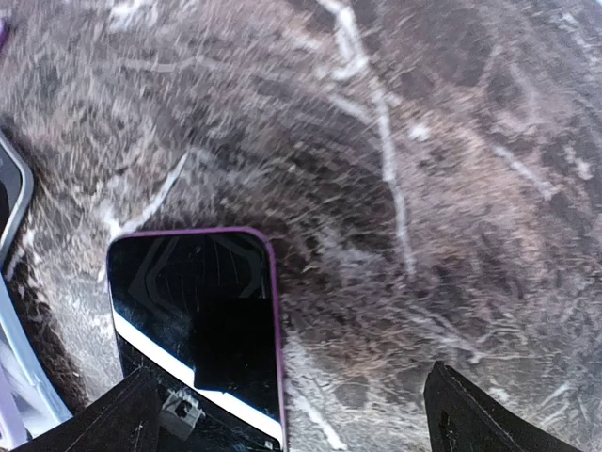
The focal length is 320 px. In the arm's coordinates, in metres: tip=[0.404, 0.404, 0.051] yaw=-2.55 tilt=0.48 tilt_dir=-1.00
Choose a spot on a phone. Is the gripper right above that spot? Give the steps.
Phone: at (195, 296)
Where the gripper would land: (292, 355)
Gap right in the image ≈ -0.037 m
Gap up in the image ≈ 0.026 m
Image right, in the arm's axes = (cos(yaw), sin(yaw)) = (cos(-2.55), sin(-2.55)) = (-0.830, -0.558)
Image up, in the arm's axes = (-sin(yaw), cos(yaw)) = (0.558, -0.830)
Move = gap right × image right + gap up × image up = -0.037 × (-0.830, -0.558) + 0.026 × (0.558, -0.830) = (0.045, -0.001) m
Goal = tip + move = (0.404, 0.404) + (0.045, -0.001) = (0.449, 0.403) m
Distance to move = √(0.045² + (-0.001)²) = 0.045 m
Lined up (within 0.02 m)? 0.045 ≥ 0.02, so no
